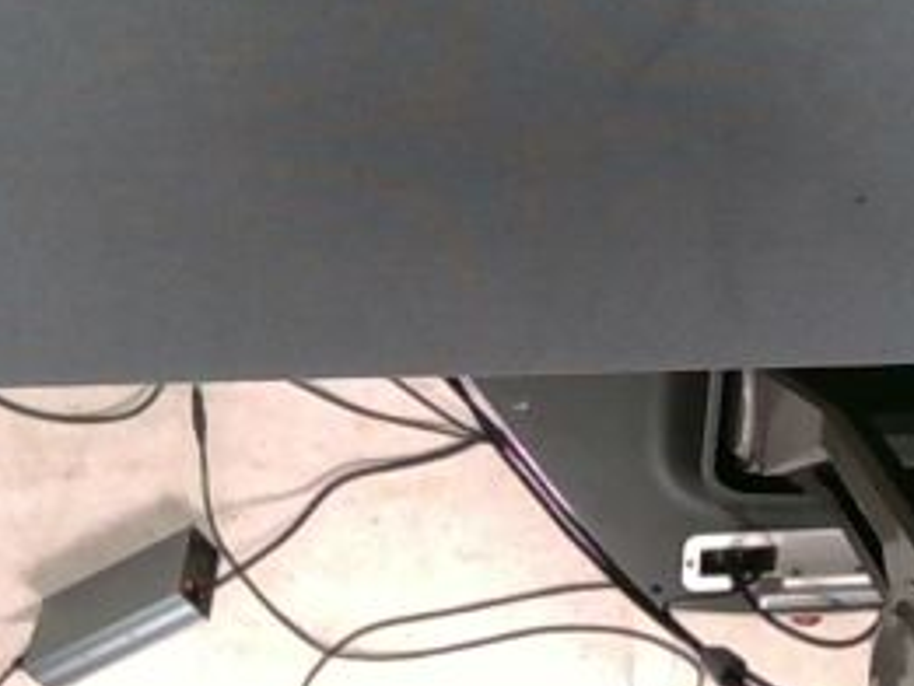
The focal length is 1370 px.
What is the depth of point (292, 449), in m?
1.292
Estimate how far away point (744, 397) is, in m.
0.906
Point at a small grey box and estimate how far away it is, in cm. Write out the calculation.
Position in the image: (117, 610)
Endpoints: (21, 660), (215, 563)
Apparent size = sqrt((215 - 21)^2 + (660 - 563)^2) = 217 px
Real size: about 22.1 cm
Depth = focal length * real size / apparent size = 1370 * 22.1 / 217 = 139.5 cm
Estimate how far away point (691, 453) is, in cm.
93.7
